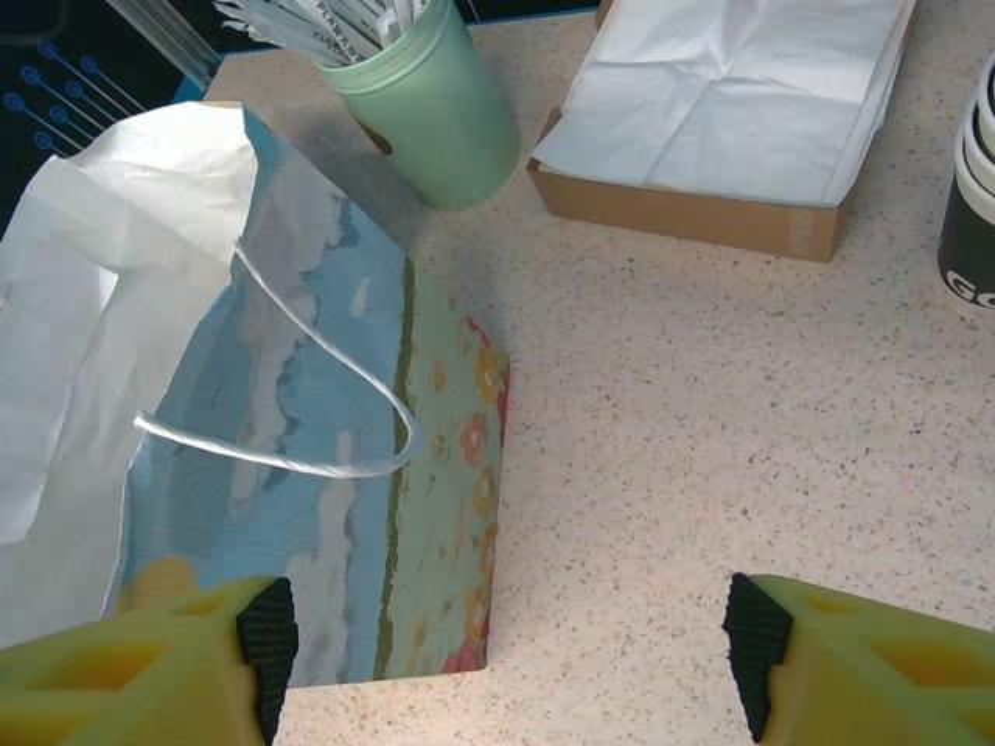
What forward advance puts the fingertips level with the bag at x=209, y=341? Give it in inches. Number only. 4.3
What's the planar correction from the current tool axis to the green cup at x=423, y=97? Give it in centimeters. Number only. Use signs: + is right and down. [-5.6, -6.2]
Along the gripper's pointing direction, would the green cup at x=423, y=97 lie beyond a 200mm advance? Yes
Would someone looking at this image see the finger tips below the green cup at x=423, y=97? Yes
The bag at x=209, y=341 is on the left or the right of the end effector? left
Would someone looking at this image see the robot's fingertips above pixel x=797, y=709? Yes
